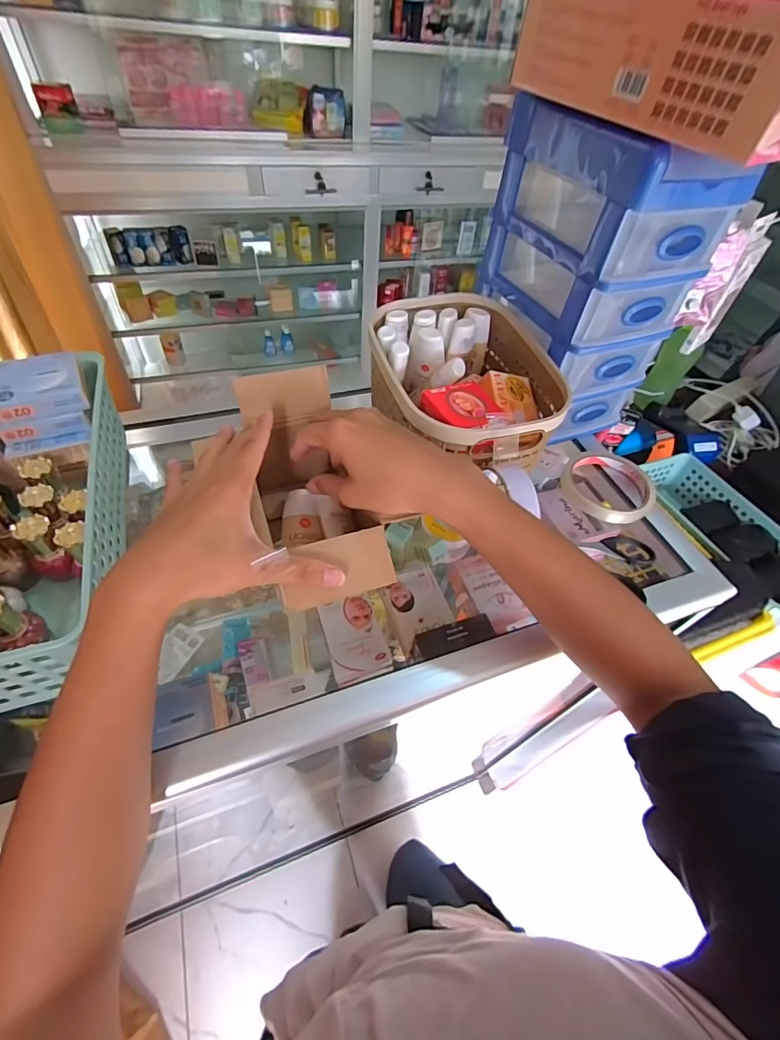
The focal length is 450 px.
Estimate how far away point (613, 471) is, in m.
0.472
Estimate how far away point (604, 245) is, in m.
0.393
